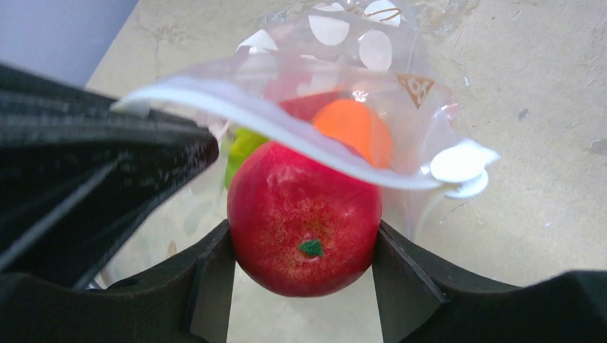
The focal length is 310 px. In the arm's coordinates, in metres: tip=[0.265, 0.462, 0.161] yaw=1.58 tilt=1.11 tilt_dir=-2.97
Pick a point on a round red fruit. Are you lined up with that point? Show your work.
Round red fruit: at (304, 228)
Spot straight below the gripper: (305, 230)
Error right in the image ≈ 0.010 m
Error up in the image ≈ -0.003 m
Image right, in the arm's axes = (cos(yaw), sin(yaw)) = (cos(1.58), sin(1.58)) = (-0.009, 1.000)
Image up, in the arm's axes = (-sin(yaw), cos(yaw)) = (-1.000, -0.009)
Move = error right * image right + error up * image up = 0.010 * (-0.009, 1.000) + (-0.003) * (-1.000, -0.009) = (0.003, 0.010) m
Target = tip + move = (0.265, 0.462) + (0.003, 0.010) = (0.268, 0.472) m
Distance to move = sqrt(0.003^2 + 0.010^2) = 0.010 m
Lined up (within 0.02 m)? 0.010 < 0.02, so yes
